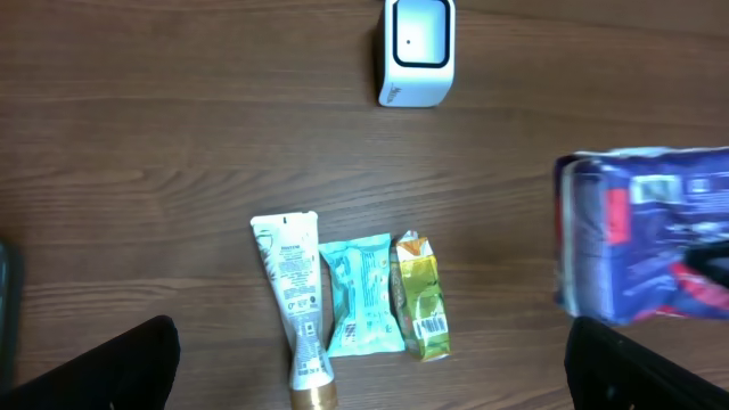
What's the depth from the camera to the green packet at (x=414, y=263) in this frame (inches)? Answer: 16.6 in.
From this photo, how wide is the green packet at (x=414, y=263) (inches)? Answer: 2.1 in.
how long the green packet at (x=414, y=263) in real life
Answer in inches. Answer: 5.4 in.
